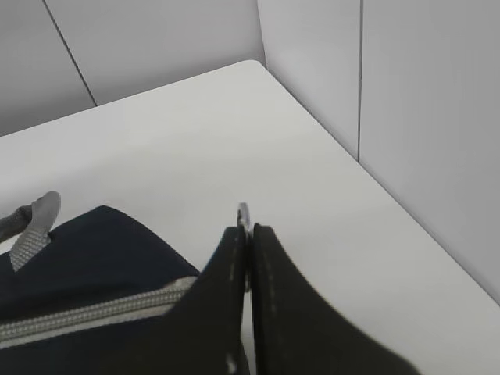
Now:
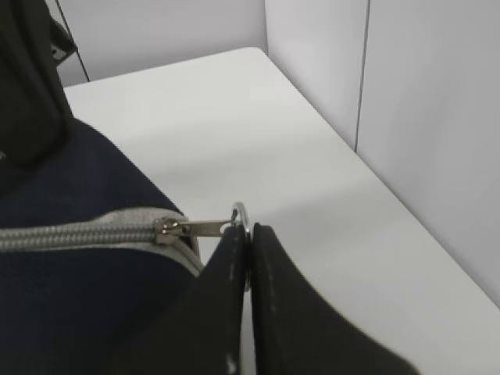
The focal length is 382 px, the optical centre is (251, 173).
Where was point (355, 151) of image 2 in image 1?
[357, 160]
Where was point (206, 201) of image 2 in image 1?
[221, 219]
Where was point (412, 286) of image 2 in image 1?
[418, 289]
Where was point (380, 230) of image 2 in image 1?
[385, 236]
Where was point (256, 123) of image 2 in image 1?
[261, 137]
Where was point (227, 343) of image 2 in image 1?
on the gripper
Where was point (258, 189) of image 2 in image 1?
[268, 204]
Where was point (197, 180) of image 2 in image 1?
[210, 199]
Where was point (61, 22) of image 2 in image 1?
[65, 51]
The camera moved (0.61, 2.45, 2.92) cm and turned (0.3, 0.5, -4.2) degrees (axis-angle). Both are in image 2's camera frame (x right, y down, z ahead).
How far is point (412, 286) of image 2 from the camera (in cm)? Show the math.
Same point in image 1: (418, 289)
Lens distortion: small
Without the rotation = (418, 289) rotated by (-0.3, -0.5, 4.2) degrees = (405, 303)
Shift in y = 303 - 286 = 17 px
Pixels from centre = 303 - 173 = 130 px
Depth = (focal length × move down - pixels from centre × move ahead) / shift = (382 × 2.45 - 130 × 2.92) / 17 = (935.9 - 379.6) / 17 = 556.3 / 17 = 32.7 cm
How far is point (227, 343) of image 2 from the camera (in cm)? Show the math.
Same point in image 1: it moves with the camera, so can't triangulate
Depth by eye ≈ 6.3 cm
